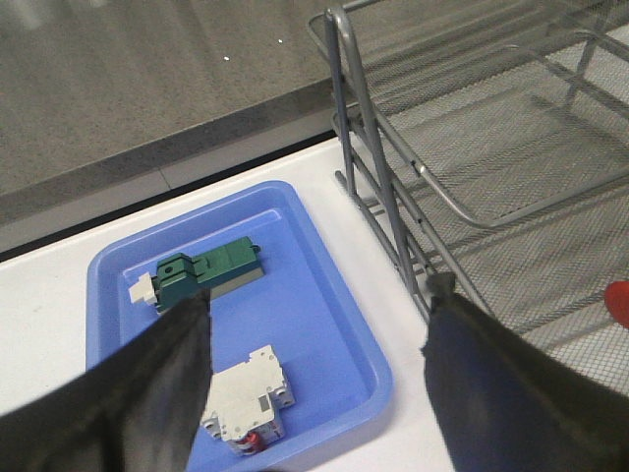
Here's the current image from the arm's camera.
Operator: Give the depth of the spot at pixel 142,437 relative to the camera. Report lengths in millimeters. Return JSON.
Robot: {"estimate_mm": 77}
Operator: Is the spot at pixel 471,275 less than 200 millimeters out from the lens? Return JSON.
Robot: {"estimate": false}
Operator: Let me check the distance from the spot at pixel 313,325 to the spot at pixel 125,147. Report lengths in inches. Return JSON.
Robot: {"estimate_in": 13}
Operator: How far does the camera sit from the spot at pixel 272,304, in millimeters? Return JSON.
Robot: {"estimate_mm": 504}
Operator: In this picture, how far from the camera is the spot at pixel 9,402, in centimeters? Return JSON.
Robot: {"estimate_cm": 50}
